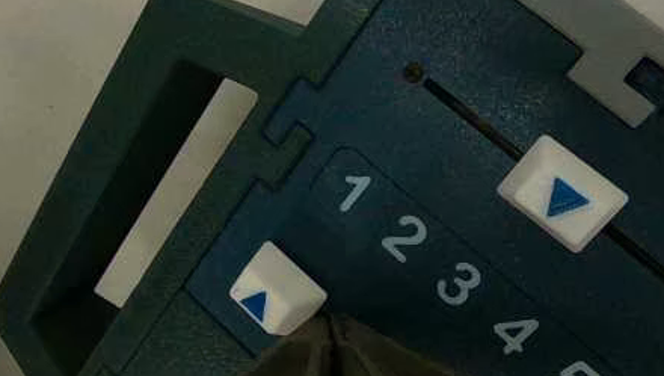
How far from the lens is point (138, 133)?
159 millimetres

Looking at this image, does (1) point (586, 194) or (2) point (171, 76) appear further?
(2) point (171, 76)

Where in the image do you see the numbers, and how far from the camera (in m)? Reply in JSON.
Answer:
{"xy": [461, 284], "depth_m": 0.136}

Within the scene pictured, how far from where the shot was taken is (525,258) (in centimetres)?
13.1

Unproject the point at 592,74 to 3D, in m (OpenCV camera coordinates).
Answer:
(0.048, -0.021, 0.123)

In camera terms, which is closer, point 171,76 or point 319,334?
point 319,334

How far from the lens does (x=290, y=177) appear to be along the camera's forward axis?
0.146m

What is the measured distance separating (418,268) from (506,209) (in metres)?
0.022

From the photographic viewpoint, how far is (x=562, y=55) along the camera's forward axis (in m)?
0.124

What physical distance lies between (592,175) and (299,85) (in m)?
0.062

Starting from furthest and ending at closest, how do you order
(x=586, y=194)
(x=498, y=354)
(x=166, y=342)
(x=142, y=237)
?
(x=142, y=237), (x=166, y=342), (x=498, y=354), (x=586, y=194)

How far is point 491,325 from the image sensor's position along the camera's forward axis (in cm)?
13.6

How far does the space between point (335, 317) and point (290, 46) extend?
60mm

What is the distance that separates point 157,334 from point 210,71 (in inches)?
2.76

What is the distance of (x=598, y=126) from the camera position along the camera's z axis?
0.405 feet

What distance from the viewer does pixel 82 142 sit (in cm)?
16.5

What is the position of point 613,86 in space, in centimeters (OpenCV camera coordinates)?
(5.1, -1.8, 12.2)

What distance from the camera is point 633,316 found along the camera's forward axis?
0.414 ft
